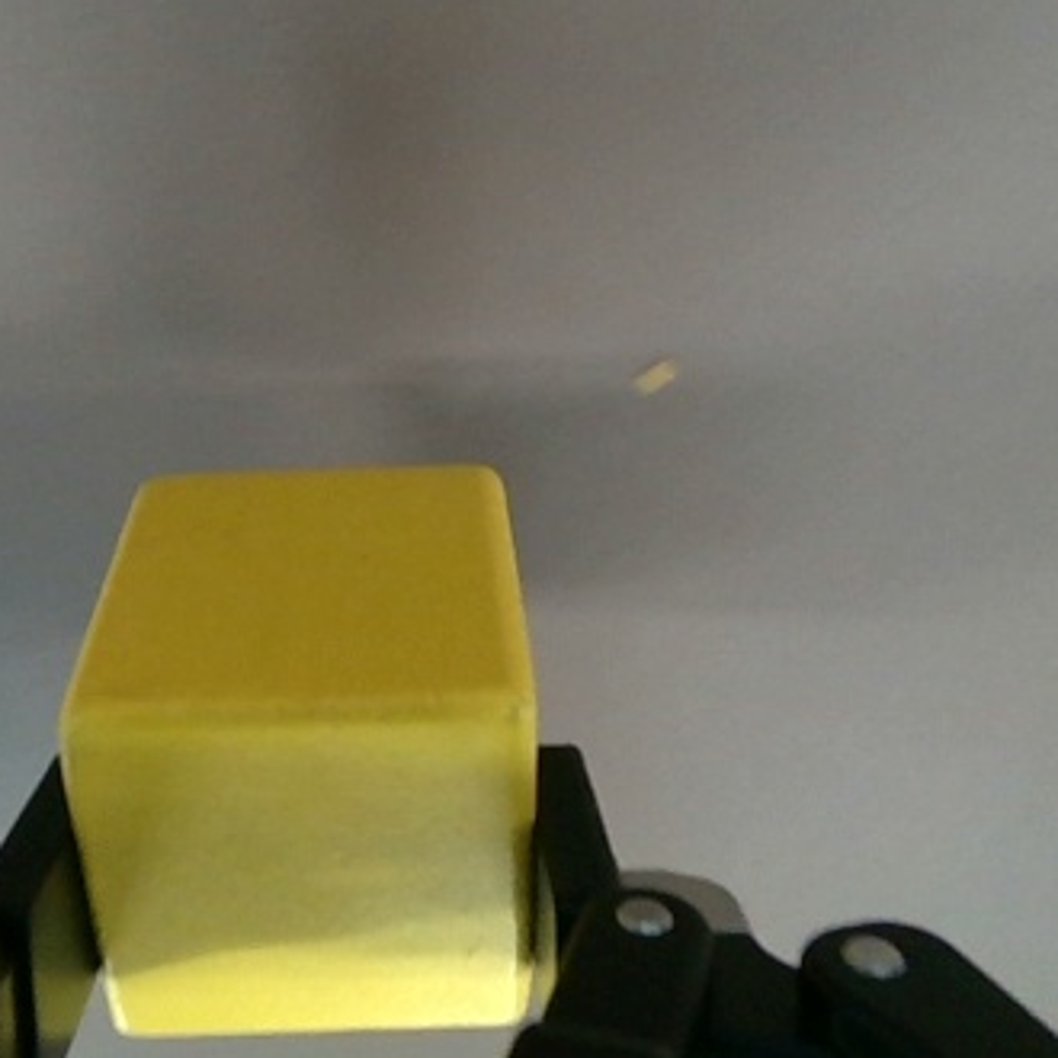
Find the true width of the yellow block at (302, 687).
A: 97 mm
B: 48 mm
B
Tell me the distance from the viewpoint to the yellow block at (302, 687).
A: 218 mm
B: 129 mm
B
